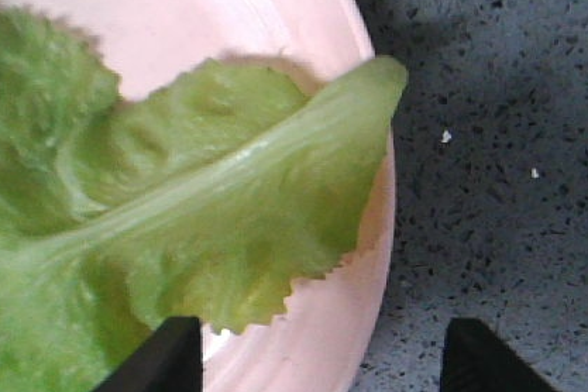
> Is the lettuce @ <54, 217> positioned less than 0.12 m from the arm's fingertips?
Yes.
